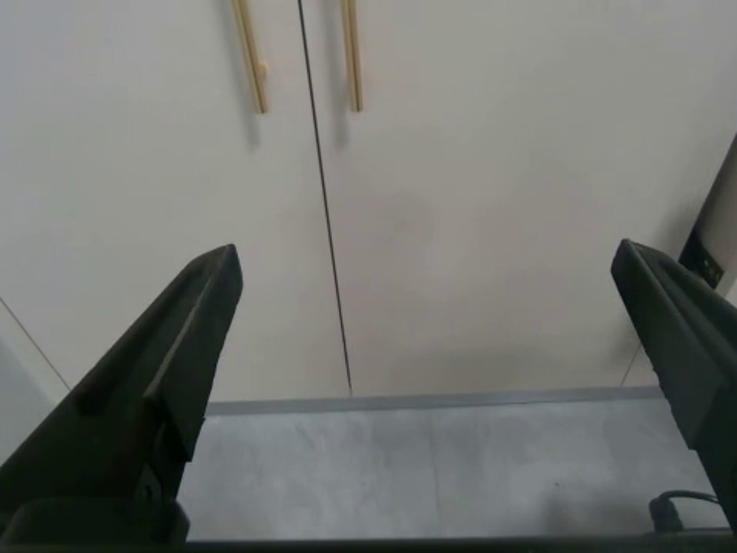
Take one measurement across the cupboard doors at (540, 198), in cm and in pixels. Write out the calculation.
True span ≈ 37.0 cm
Edge pixels: (332, 198), (703, 198)
Apparent span = 703 − 332 = 371 px
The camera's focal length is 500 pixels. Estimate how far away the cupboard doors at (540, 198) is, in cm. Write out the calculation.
Depth = focal length × true span ÷ apparent span = 500 × 37.0 ÷ 371 = 49.9 cm
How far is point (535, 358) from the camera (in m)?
0.653
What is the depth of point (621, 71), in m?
0.406
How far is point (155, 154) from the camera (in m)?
0.440
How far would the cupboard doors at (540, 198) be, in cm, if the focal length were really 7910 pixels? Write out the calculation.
Depth = focal length × true span ÷ apparent span = 7910 × 37.0 ÷ 371 = 788.9 cm
